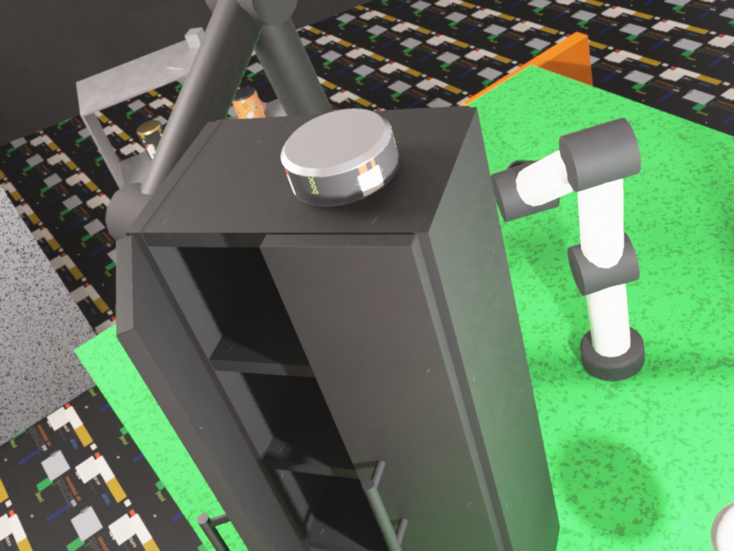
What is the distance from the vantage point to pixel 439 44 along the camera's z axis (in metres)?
3.867

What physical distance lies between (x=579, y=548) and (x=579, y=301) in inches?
16.66

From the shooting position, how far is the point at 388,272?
0.607m

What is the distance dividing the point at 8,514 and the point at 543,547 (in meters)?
1.902

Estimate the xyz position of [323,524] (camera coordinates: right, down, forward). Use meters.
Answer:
(-0.048, 0.275, 0.968)

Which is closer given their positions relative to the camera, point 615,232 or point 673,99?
point 615,232

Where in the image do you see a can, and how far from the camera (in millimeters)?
(340, 158), 623 millimeters

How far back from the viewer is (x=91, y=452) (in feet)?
8.252

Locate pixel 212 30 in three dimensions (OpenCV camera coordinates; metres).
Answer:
(-0.194, -0.306, 1.096)

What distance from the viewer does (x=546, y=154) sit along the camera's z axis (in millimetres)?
1661

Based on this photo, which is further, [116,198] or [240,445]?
[116,198]

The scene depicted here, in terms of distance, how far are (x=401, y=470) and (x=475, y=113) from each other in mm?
317

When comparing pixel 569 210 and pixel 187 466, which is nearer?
pixel 187 466

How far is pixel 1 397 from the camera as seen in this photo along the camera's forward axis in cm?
256.5

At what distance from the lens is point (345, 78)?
3849 millimetres

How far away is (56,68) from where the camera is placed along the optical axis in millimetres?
4109

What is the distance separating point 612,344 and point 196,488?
2.046 ft

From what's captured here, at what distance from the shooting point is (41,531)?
2341 mm
